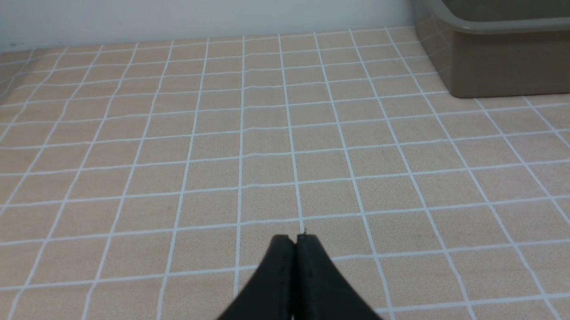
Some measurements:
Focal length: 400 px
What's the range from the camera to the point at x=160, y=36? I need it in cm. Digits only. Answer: 55.1
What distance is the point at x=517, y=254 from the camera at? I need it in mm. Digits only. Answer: 278
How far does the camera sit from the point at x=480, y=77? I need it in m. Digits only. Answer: 0.393
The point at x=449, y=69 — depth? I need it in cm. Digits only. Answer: 40.1
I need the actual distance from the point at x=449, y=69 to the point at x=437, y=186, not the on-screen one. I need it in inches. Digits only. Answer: 5.5
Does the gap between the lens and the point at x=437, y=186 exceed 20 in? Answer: No.
